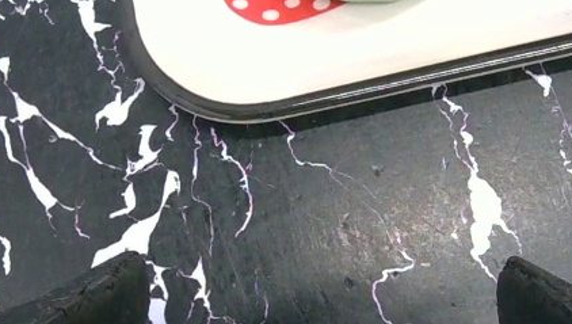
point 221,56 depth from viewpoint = 21.1 centimetres.
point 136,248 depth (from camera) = 20.8 centimetres.
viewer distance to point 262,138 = 21.3 centimetres.
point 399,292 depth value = 19.6 centimetres.
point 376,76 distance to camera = 19.6 centimetres.
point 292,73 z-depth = 20.5 centimetres.
